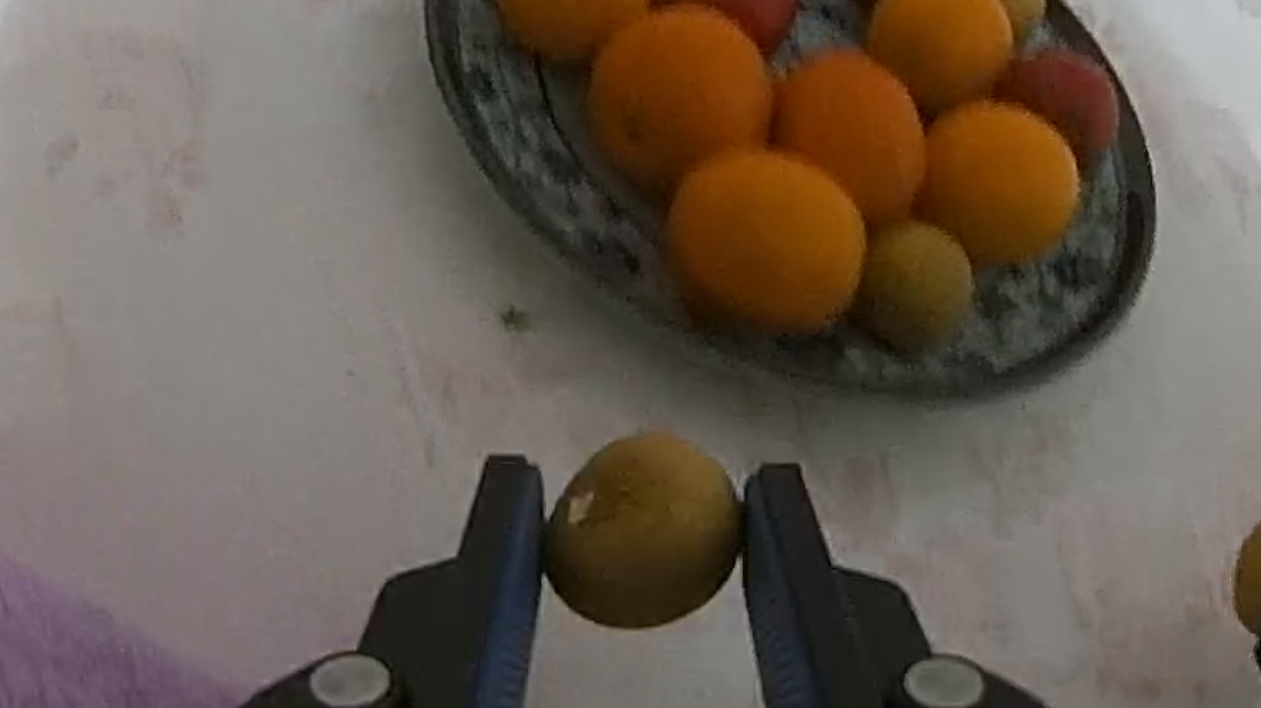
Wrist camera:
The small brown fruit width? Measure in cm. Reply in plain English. 2.2 cm, roughly.
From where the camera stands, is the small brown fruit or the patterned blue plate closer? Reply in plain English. That's the small brown fruit.
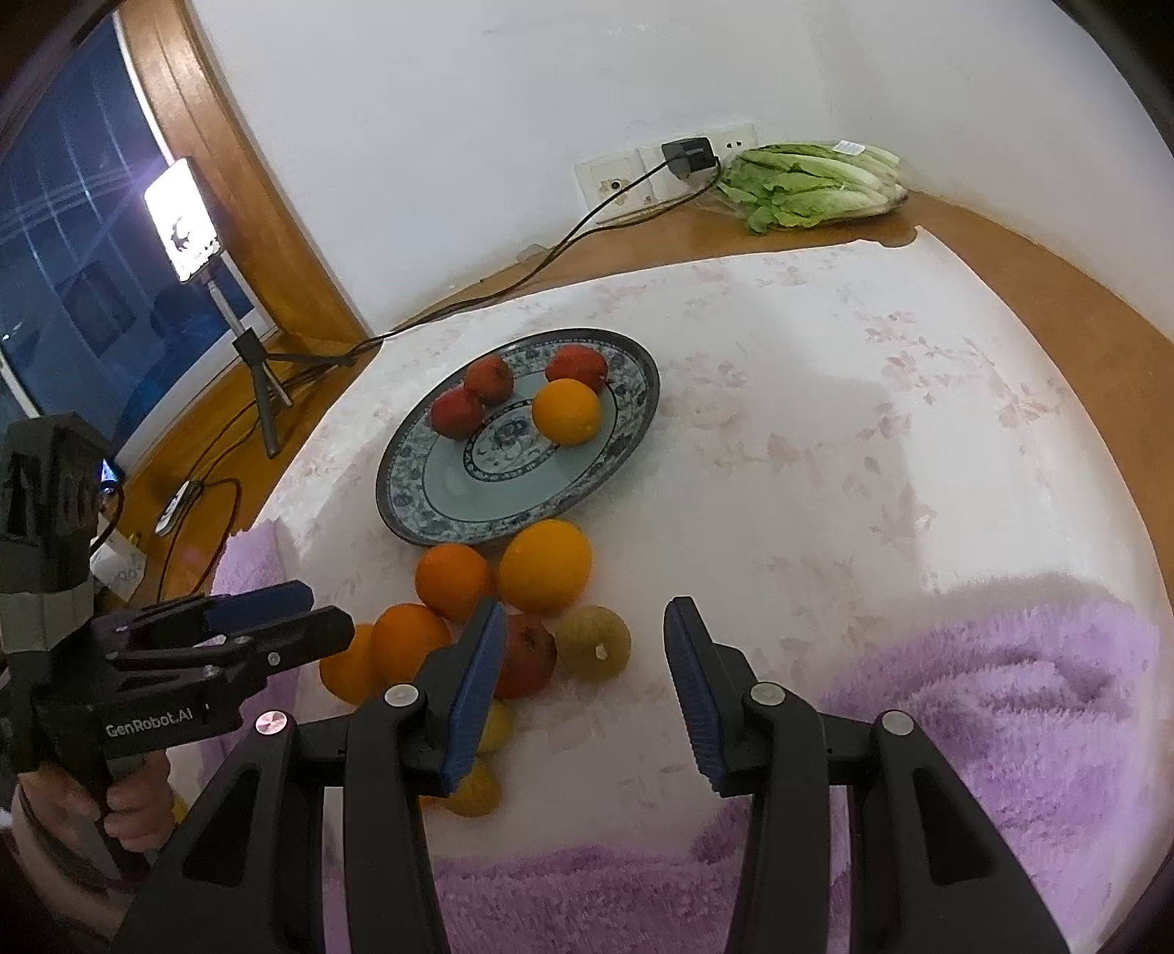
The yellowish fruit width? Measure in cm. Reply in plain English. 2.6 cm, roughly.
